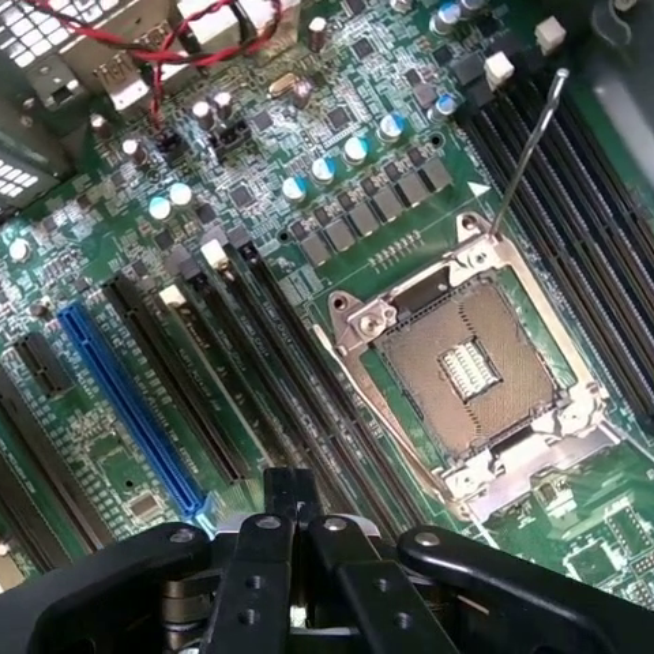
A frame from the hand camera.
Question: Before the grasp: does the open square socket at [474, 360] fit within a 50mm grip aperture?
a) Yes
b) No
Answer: b

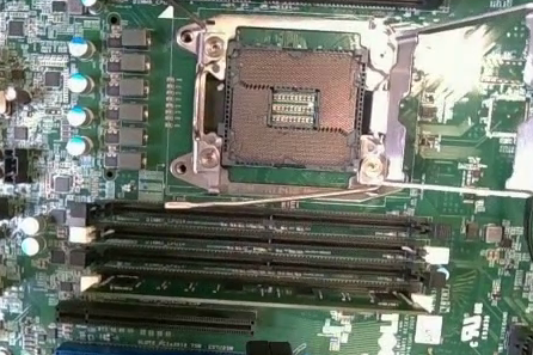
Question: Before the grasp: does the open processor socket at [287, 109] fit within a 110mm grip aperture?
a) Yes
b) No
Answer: a

